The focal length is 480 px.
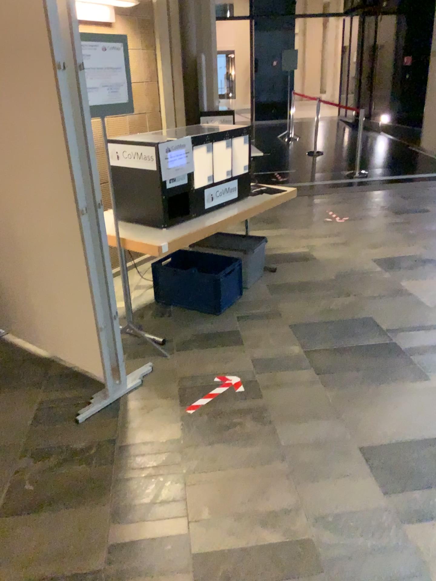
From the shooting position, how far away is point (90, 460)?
86.2 inches

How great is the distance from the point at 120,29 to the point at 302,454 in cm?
343

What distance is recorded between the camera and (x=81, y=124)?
219cm

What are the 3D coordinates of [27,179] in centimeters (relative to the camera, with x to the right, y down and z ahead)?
(-94, -52, 239)

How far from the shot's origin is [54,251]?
8.02 feet

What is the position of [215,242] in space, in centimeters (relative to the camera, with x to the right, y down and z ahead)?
(-1, -34, 398)

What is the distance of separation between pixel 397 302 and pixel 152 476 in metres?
2.31

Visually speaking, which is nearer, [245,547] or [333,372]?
[245,547]

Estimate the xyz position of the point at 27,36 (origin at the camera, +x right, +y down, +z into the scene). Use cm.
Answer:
(-78, -102, 200)

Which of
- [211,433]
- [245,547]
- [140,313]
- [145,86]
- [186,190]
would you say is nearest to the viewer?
[245,547]

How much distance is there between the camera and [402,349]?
2.97 meters

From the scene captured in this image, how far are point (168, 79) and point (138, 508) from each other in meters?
3.73

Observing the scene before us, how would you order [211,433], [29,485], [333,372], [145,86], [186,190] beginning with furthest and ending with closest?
[145,86] → [186,190] → [333,372] → [211,433] → [29,485]

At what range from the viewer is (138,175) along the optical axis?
293 cm

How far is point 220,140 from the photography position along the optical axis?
332 centimetres

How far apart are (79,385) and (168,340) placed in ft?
2.21

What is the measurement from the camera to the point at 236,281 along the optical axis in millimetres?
3613

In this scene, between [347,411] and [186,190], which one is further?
[186,190]

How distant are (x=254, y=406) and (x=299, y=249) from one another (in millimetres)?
2468

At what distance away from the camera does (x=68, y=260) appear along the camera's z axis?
2387 mm

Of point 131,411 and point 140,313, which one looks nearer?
point 131,411

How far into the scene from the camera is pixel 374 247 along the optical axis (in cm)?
470

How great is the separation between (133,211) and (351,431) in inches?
71.8
